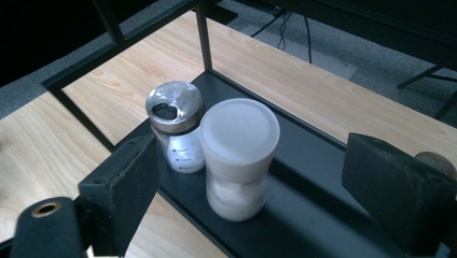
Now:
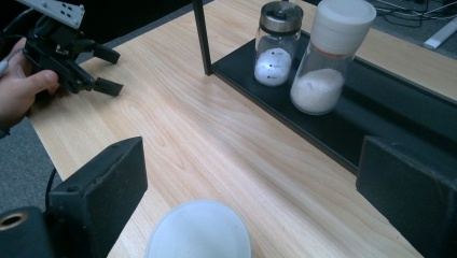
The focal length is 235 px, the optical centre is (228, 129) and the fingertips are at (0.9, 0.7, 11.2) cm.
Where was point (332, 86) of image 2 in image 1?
[249, 200]
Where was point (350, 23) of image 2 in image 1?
[247, 163]
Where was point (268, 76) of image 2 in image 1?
[181, 167]
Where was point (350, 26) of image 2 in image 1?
[246, 165]
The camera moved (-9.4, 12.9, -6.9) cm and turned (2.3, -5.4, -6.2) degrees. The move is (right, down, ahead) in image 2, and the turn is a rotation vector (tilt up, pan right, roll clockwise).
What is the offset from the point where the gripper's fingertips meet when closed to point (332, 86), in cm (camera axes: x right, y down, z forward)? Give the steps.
In image 1: (249, 200)
Lens distortion: small
With the camera's turn undone = (249, 200) rotated by (-2.3, 5.4, 6.2) degrees = (263, 214)
Disparity in y = 214 - 86 = 128 px
Pixels from centre = 214 - 129 = 85 px
Depth = (focal length * move down - pixels from centre * move ahead) / disparity = (235 * 12.9 - 85 * (-6.9)) / 128 = (3031.5 - (-586.5)) / 128 = 3618 / 128 = 28.3 cm
Right of the camera = (x - centre x) * depth / focal length = (332 - 228) * 28.3 / 235 = 12.5 cm
Down from the camera = (y - centre y) * depth / focal length = (86 - 129) * 28.3 / 235 = -5.2 cm
Offset = (right, down, depth) - fingertips = (12.5, -5.2, 28.3) - (0.9, 0.7, 11.2) = (11.6, -5.9, 17.1) cm
Would the fingertips close on that exact spot? no
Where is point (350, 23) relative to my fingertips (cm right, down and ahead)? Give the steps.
In image 1: (247, 163)
Lens distortion: small
With the camera's turn undone = (247, 163) rotated by (-2.3, 5.4, 6.2) degrees = (265, 176)
Disparity in y = 176 - 23 = 153 px
Pixels from centre = 176 - 129 = 47 px
Depth = (focal length * move down - pixels from centre * move ahead) / disparity = (235 * 12.9 - 47 * (-6.9)) / 153 = (3031.5 - (-324.3)) / 153 = 3355.8 / 153 = 21.9 cm
Right of the camera ≈ 11.5 cm
Down from the camera ≈ -10.0 cm
Offset = (right, down, depth) - fingertips = (11.5, -10.0, 21.9) - (0.9, 0.7, 11.2) = (10.6, -10.7, 10.7) cm
Would the fingertips close on that exact spot? no
